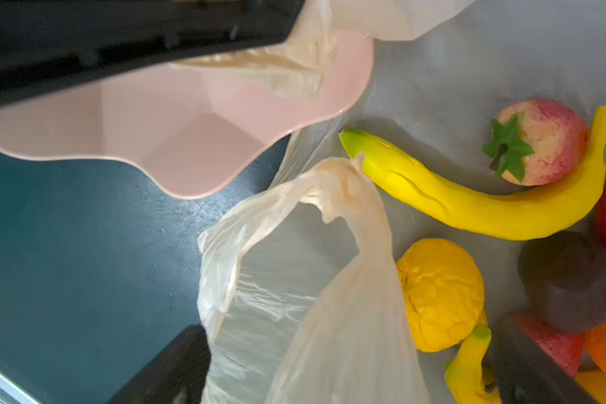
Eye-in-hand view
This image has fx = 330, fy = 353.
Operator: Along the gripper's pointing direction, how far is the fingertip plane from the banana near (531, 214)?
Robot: About 5.1 inches.
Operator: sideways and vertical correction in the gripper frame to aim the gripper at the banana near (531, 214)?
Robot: Right by 5.0 inches; down by 1.8 inches.
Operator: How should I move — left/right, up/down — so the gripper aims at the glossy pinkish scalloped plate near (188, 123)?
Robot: Left by 3.9 inches; up by 0.6 inches.
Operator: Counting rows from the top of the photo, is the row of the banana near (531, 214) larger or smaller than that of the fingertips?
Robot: Smaller.
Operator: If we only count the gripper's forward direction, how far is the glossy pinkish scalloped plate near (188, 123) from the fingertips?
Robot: About 5.2 inches.
